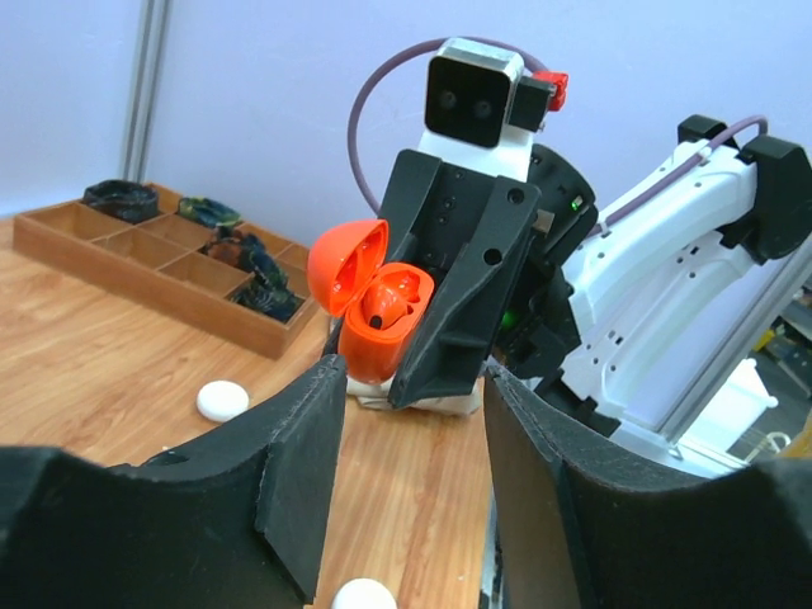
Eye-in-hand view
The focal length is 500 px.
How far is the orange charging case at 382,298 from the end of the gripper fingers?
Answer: 2.4 centimeters.
